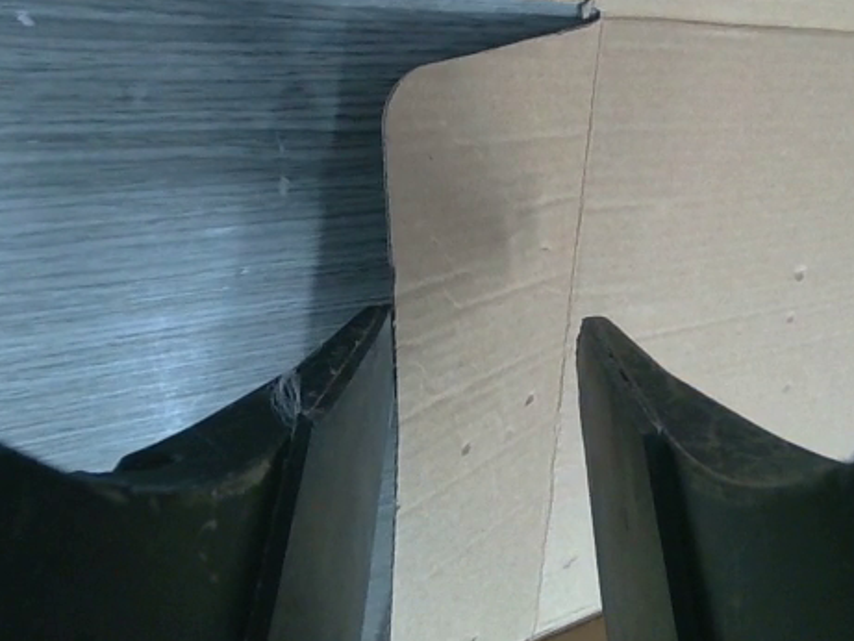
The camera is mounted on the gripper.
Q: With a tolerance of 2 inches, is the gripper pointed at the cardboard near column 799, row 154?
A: no
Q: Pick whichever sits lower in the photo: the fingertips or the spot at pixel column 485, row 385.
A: the spot at pixel column 485, row 385
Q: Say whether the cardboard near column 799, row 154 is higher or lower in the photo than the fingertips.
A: higher
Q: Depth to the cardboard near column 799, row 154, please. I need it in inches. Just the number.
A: 8.4
